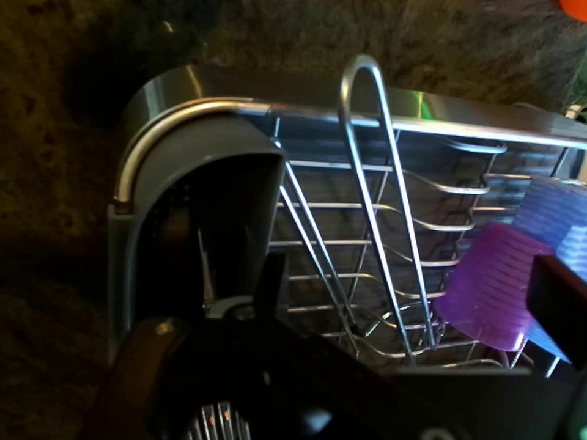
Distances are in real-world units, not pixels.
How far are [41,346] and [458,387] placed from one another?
0.35 metres

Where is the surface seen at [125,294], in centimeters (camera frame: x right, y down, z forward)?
(-6.2, 2.8, 17.1)

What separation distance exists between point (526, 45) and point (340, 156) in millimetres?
191

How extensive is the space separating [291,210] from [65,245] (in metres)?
0.16

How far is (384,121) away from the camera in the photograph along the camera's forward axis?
0.20m

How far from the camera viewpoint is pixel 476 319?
1.089 ft

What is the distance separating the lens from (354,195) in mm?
328

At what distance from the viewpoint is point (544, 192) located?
1.142 feet

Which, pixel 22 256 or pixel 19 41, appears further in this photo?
pixel 22 256

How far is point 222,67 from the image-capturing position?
23.2 centimetres

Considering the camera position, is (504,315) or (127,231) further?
(504,315)

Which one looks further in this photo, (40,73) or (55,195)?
(55,195)

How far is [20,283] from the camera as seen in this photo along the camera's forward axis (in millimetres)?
325

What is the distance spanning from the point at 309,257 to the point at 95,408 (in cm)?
25.0

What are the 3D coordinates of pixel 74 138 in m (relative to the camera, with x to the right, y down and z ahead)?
(-0.135, -0.051, 0.289)

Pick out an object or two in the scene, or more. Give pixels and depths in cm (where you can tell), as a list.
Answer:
- dish rack (460, 113): 24.8 cm
- bin (210, 134): 17.3 cm
- purple cup (487, 288): 33.3 cm
- silver holder (370, 205)

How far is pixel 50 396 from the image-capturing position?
0.38 metres

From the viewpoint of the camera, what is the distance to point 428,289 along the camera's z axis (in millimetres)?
361
